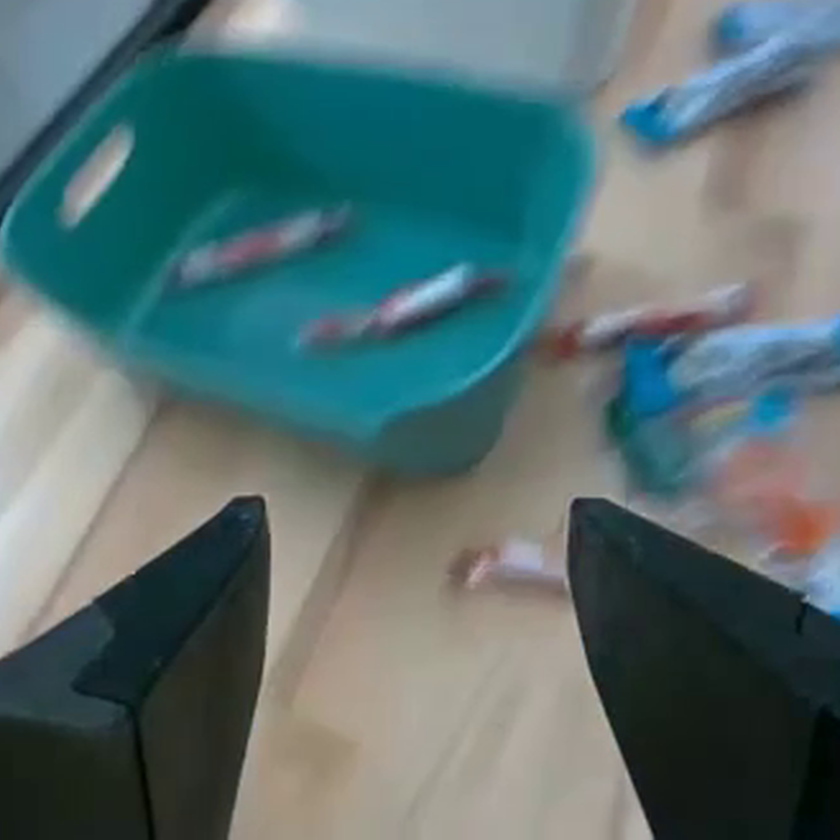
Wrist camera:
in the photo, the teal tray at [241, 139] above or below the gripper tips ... Above
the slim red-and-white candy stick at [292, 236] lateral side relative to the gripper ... Left
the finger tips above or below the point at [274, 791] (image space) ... Above
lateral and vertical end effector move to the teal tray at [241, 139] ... 60 mm to the left / 33 mm up
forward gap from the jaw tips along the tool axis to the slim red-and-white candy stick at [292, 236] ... 279 mm
